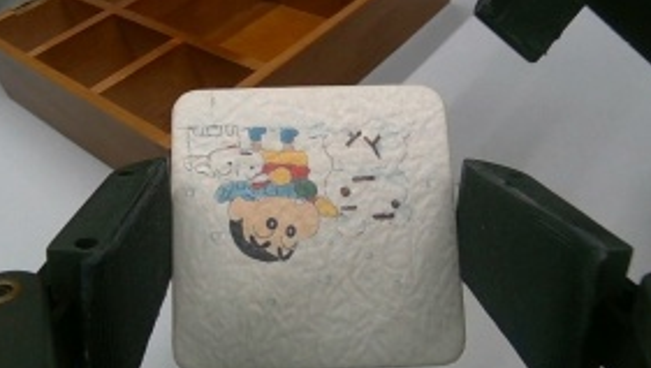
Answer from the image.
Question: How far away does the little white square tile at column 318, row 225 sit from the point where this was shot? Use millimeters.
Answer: 93

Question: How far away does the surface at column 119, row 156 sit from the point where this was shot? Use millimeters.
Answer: 253

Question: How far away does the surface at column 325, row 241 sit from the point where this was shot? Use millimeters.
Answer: 93

